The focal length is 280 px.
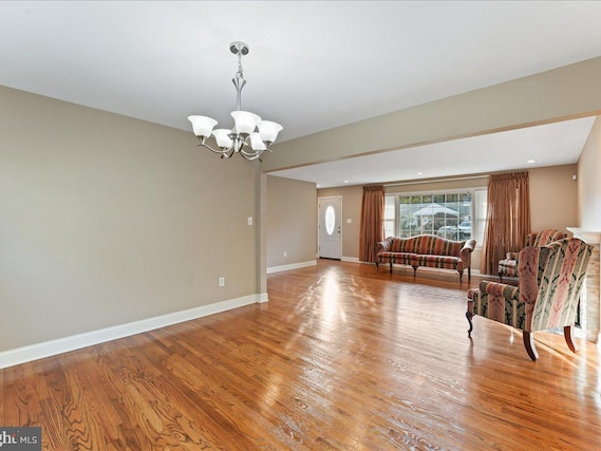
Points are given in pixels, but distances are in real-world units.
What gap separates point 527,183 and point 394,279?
3442 mm

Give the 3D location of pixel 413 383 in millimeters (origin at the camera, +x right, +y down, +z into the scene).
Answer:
(900, 1259, 2199)

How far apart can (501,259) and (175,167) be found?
22.1 feet

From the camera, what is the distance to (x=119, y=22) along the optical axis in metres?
1.71

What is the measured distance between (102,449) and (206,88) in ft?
8.74

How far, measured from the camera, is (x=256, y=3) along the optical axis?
60.7 inches

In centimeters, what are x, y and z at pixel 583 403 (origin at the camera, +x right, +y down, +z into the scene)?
(201, 126, 193)

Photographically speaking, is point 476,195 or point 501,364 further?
point 476,195

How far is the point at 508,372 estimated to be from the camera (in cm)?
235

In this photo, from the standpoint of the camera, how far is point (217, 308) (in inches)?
157

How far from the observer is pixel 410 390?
2116 mm

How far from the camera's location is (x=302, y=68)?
2.16 m

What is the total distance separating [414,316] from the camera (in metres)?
3.75

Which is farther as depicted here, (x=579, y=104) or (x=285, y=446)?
(x=579, y=104)

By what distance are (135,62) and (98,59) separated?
253 millimetres

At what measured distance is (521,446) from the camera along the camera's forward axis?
1570 mm

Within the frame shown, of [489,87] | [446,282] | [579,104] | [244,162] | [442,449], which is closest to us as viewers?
[442,449]

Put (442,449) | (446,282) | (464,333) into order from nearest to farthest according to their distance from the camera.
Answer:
(442,449) < (464,333) < (446,282)

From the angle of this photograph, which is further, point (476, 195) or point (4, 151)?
point (476, 195)

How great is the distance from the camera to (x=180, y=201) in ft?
11.9

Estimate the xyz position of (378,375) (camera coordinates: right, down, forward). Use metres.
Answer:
(0.66, 1.26, 2.32)

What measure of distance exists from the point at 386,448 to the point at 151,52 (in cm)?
295

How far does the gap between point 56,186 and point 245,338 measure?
2427mm
